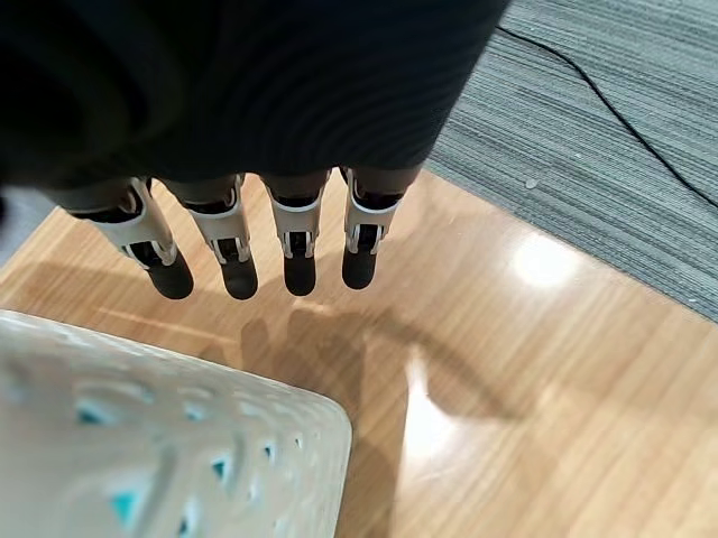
[request] At what distance from the camera does the spot at pixel 353,252 appear? A rough figure will do. Answer in a sentence.
[reply] It's 13 cm away.
[request] Is the separation between the spot at pixel 479,268 and the camera under 10 cm? Reply YES or NO.
[reply] NO
[request] Would you say the spot at pixel 215,406 sits under 20 cm away from the camera? Reply YES or NO.
[reply] YES
[request] closest to cam between the spot at pixel 64,277 and the spot at pixel 599,234? Answer in a sentence.
[reply] I'd say the spot at pixel 64,277.
[request] depth of the spot at pixel 443,317
A rough figure will do. Tell me briefly.
[reply] 19 cm, roughly.
[request] Could you estimate how far the spot at pixel 367,225 is from the camera? A rough figure will do. Tell me briefly.
[reply] 11 cm.
[request] Roughly how far is the spot at pixel 443,317 from the spot at pixel 353,252 in the actual scene? A rough figure will do. Tell me briefly.
[reply] Close to 8 cm.
